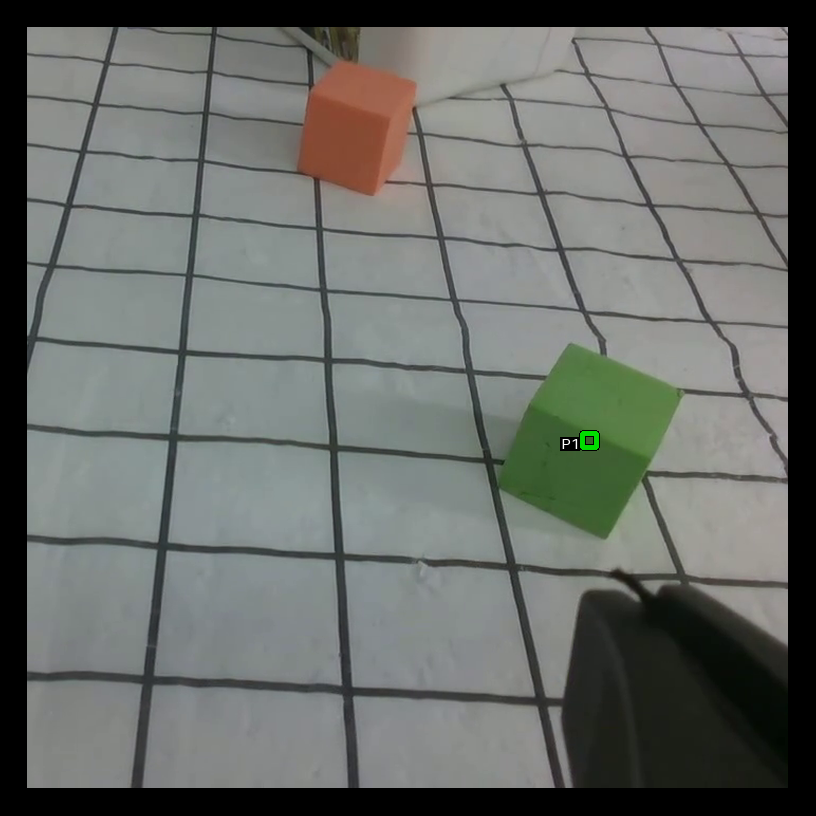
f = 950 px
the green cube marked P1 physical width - 35 mm
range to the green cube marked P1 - 260 mm
